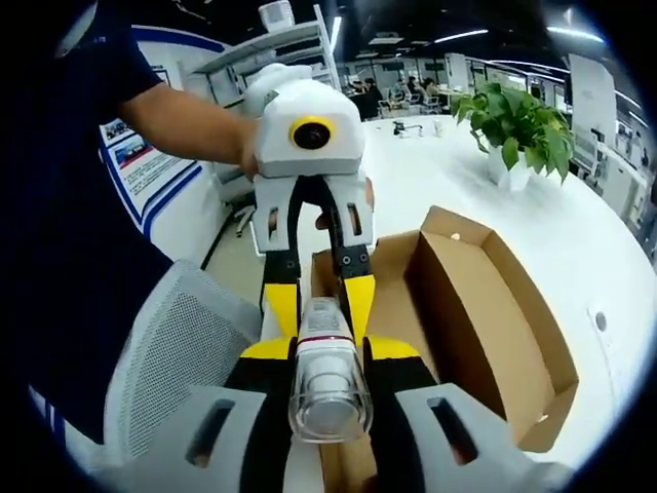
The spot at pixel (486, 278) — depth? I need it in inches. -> The spot at pixel (486, 278) sits about 9.4 in away.
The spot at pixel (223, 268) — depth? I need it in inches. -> The spot at pixel (223, 268) sits about 67.4 in away.
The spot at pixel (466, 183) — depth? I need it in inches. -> The spot at pixel (466, 183) sits about 20.0 in away.
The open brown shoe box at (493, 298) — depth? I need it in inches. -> The open brown shoe box at (493, 298) sits about 8.2 in away.
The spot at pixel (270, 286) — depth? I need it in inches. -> The spot at pixel (270, 286) sits about 5.1 in away.
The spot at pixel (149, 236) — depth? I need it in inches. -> The spot at pixel (149, 236) sits about 45.0 in away.
